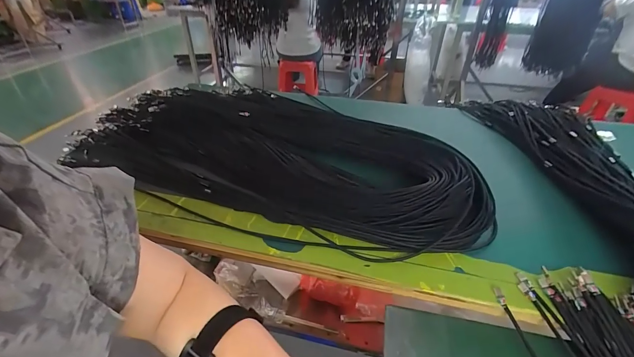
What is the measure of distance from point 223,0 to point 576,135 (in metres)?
2.165

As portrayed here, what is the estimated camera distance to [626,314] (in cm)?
34.8

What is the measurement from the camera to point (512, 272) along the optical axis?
1.312 ft

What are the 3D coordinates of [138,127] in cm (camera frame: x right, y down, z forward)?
(-39.8, -11.3, 69.6)

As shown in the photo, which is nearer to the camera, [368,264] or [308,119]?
[368,264]

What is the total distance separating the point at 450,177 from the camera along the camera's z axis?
464 millimetres

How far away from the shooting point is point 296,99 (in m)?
0.893

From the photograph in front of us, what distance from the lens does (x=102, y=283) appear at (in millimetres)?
231

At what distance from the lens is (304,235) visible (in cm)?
44.9

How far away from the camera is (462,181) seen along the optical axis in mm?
454

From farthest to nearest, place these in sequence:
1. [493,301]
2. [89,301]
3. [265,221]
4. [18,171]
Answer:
[265,221] → [493,301] → [89,301] → [18,171]

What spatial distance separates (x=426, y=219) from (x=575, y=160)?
0.314 meters

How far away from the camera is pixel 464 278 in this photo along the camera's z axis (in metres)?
0.392

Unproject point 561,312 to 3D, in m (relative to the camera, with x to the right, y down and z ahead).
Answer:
(0.282, 0.154, 0.362)

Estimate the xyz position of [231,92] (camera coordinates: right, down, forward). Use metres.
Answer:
(-0.239, -0.240, 0.876)

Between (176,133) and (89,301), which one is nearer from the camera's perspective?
(89,301)

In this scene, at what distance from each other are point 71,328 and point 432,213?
1.326 feet

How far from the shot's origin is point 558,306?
0.365 m

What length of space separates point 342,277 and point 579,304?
0.271 meters

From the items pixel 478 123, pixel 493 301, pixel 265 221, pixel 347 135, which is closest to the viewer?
pixel 493 301

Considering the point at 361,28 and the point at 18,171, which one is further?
the point at 361,28

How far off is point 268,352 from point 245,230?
7.70 inches

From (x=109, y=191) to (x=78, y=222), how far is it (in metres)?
0.041
